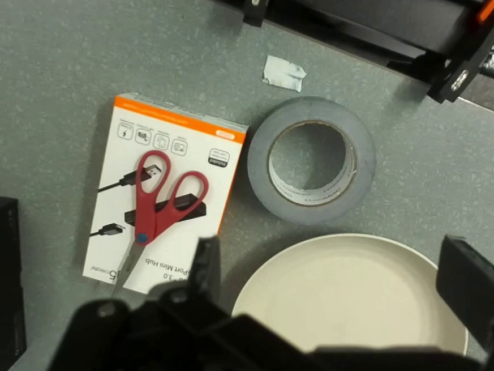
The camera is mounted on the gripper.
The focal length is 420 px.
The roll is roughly 0.12 metres across.
